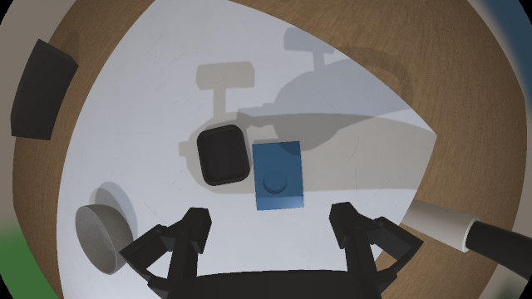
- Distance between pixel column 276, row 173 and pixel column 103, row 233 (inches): 14 inches
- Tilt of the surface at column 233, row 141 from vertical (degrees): 90 degrees
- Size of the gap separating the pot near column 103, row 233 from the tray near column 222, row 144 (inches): 7 inches
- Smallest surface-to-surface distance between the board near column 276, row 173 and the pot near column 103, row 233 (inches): 8 inches
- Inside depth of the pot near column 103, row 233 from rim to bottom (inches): 2 inches
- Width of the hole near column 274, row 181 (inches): 1 inch
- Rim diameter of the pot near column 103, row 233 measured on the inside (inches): 4 inches
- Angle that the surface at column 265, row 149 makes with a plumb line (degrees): 90 degrees
